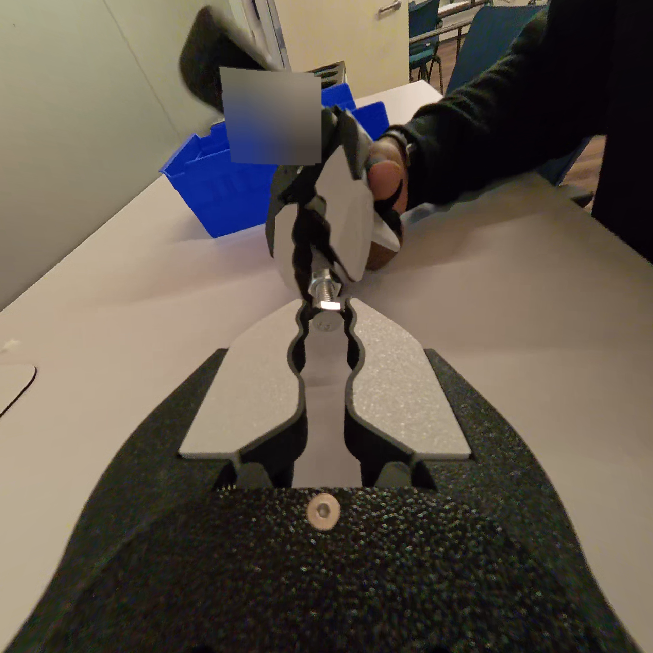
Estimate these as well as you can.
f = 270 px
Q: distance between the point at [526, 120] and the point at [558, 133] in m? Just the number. 0.041
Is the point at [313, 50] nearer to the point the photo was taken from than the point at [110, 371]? No
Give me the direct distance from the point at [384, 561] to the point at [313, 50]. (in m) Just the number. 2.971
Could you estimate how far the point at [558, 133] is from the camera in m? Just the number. 0.284
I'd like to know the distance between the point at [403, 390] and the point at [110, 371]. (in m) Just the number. 0.292
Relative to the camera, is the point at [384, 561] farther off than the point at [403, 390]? No
